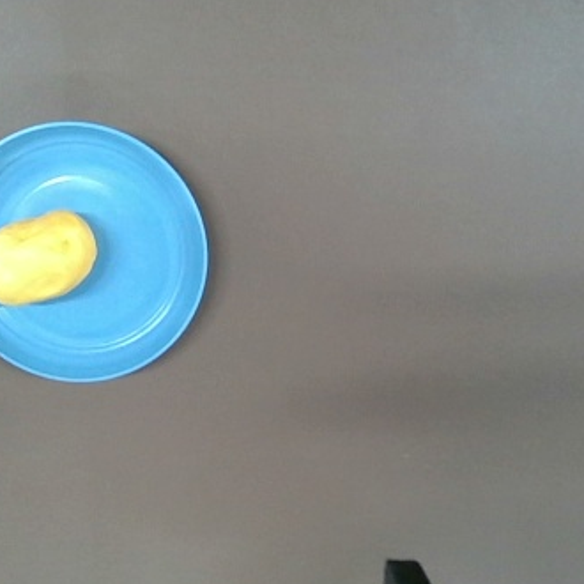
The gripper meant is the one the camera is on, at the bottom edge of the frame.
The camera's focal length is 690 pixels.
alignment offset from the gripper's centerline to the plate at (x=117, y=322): 3 inches left and 1 inch up
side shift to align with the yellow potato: 5 inches left
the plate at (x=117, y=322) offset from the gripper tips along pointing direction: 15 inches
